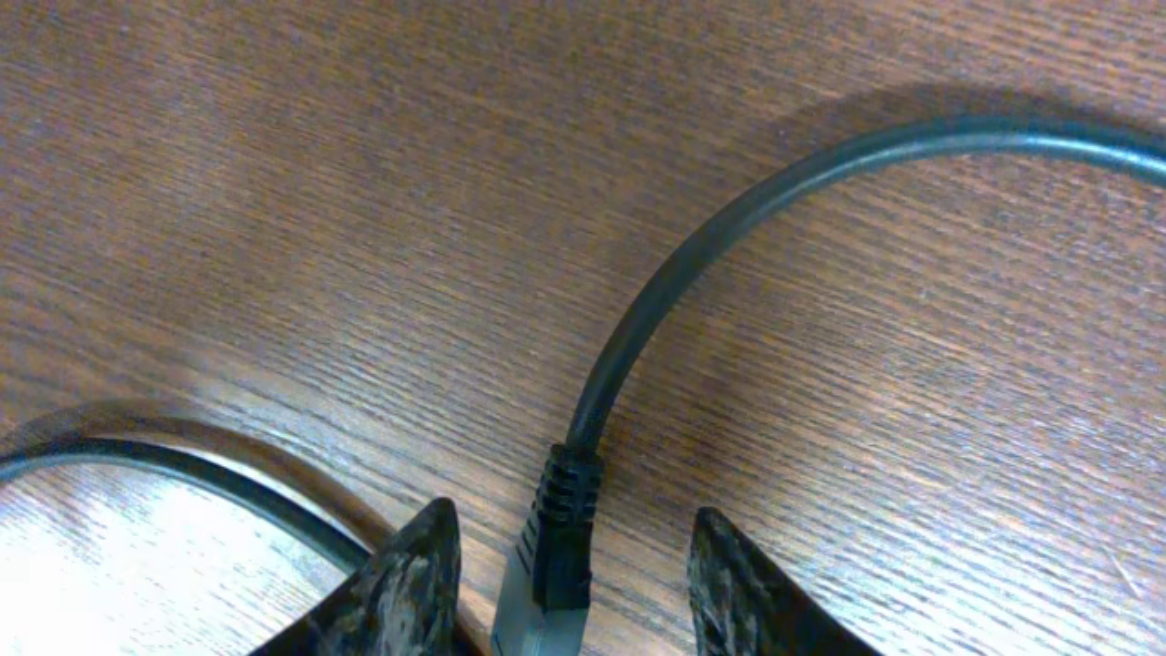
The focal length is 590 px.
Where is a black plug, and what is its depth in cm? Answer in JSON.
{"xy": [543, 602], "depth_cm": 9.8}
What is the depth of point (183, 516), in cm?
13.6
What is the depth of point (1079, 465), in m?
0.094
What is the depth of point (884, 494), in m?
0.101
